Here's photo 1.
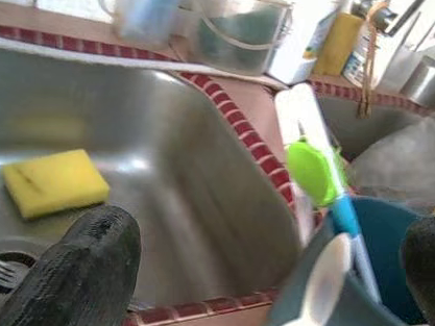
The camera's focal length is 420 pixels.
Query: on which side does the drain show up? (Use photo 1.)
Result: Left
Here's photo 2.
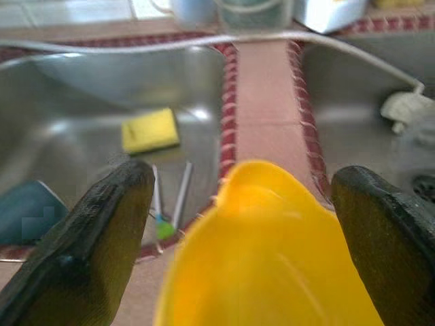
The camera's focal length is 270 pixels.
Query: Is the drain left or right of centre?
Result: Right
